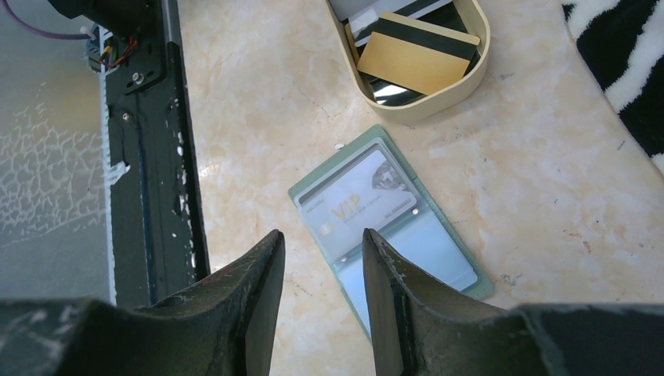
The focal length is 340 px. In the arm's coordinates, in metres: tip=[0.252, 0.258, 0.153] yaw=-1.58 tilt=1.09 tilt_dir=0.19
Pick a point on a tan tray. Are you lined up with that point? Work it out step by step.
Tan tray: pixel (409, 113)
Spot straight below the gripper: (387, 244)
Offset right in the picture ≈ 0.026 m
Offset up in the picture ≈ 0.096 m
Picture right, in the arm's axes = (cos(yaw), sin(yaw)) = (cos(-1.58), sin(-1.58)) = (-0.009, -1.000)
Picture up, in the arm's axes = (-sin(yaw), cos(yaw)) = (1.000, -0.009)
Move = offset right × picture right + offset up × picture up = 0.026 × (-0.009, -1.000) + 0.096 × (1.000, -0.009) = (0.096, -0.027) m
New position = tip + move = (0.252, 0.258) + (0.096, -0.027) = (0.348, 0.231) m
Length of the move = √(0.096² + (-0.027)²) = 0.100 m
Lined up (within 0.02 m)? 0.100 ≥ 0.02, so no
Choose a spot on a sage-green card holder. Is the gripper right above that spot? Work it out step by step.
Sage-green card holder: pixel (362, 192)
Spot straight below the gripper: (387, 244)
Offset right in the picture ≈ -0.016 m
Offset up in the picture ≈ 0.042 m
Picture right, in the arm's axes = (cos(yaw), sin(yaw)) = (cos(-1.58), sin(-1.58)) = (-0.009, -1.000)
Picture up, in the arm's axes = (-sin(yaw), cos(yaw)) = (1.000, -0.009)
Move = offset right × picture right + offset up × picture up = -0.016 × (-0.009, -1.000) + 0.042 × (1.000, -0.009) = (0.042, 0.016) m
New position = tip + move = (0.252, 0.258) + (0.042, 0.016) = (0.294, 0.274) m
Length of the move = √(0.042² + 0.016²) = 0.045 m
Lined up (within 0.02 m)? 0.045 ≥ 0.02, so no
